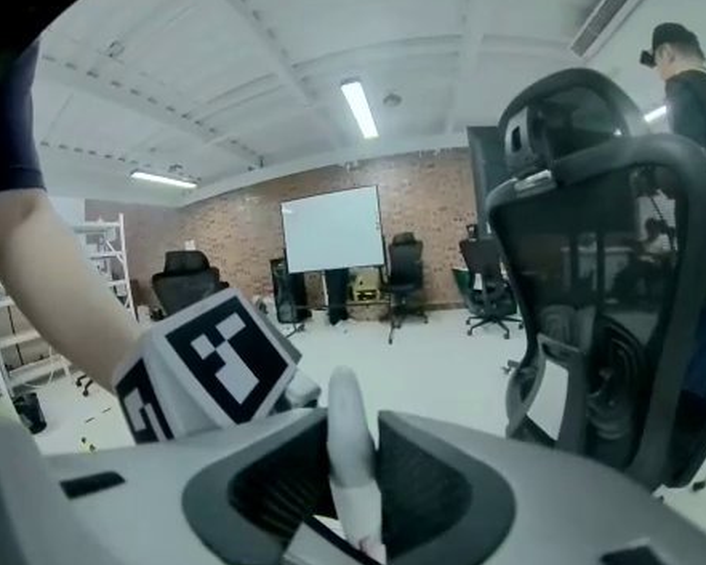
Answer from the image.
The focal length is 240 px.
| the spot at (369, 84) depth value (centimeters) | 232 |
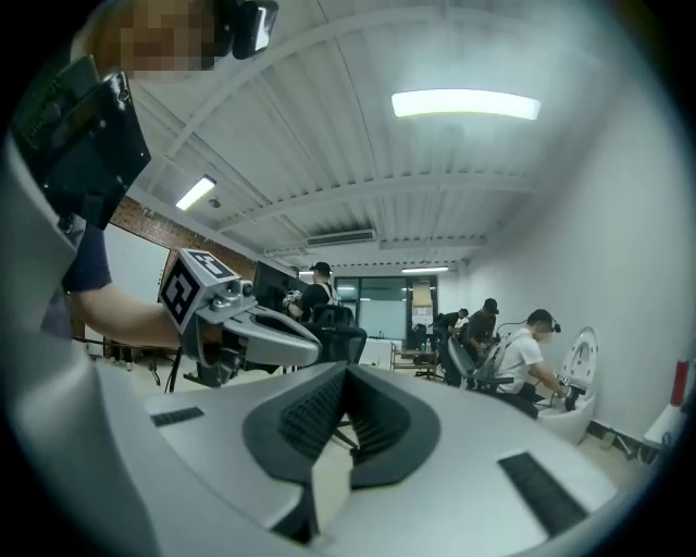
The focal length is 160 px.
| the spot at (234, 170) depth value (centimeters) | 184 |
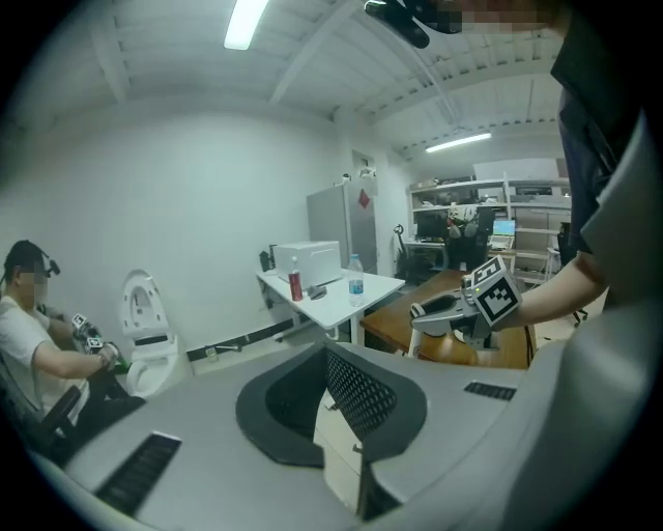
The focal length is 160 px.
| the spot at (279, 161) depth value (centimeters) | 149 |
